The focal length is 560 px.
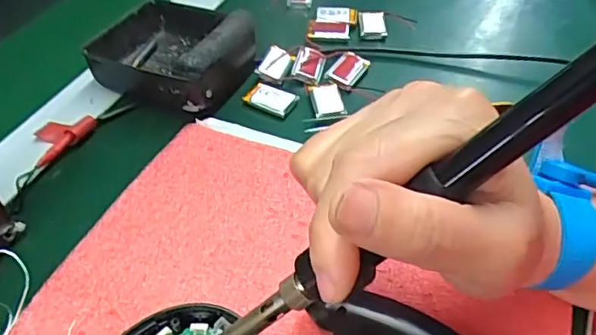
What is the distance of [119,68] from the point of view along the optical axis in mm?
349

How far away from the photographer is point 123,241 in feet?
0.923

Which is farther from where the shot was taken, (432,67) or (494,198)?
(432,67)

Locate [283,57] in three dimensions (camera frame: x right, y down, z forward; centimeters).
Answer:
(-1.0, -7.6, 39.0)

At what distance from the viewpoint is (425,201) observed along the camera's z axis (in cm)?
15.3

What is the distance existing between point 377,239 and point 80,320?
0.534 ft

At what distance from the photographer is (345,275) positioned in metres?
0.164

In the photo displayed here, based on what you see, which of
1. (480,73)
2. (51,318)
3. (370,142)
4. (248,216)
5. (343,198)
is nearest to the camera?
(343,198)

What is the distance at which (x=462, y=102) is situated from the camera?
0.175 meters

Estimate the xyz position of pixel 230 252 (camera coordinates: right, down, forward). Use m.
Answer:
(-0.033, 0.042, 0.277)

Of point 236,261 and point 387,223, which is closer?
point 387,223

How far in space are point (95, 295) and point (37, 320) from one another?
2.6 cm

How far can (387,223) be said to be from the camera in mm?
150

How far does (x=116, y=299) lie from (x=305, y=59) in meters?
0.212

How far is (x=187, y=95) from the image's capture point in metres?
0.340

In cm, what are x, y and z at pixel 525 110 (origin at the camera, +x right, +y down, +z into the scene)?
(6.3, -1.6, 15.3)

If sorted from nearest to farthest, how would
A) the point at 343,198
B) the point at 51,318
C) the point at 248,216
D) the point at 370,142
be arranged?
the point at 343,198
the point at 370,142
the point at 51,318
the point at 248,216

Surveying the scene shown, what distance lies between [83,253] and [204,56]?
0.433 feet

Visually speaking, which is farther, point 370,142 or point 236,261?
point 236,261

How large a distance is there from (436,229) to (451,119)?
38 millimetres

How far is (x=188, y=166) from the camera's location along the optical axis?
31.7 centimetres

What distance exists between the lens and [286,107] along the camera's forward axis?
357 millimetres
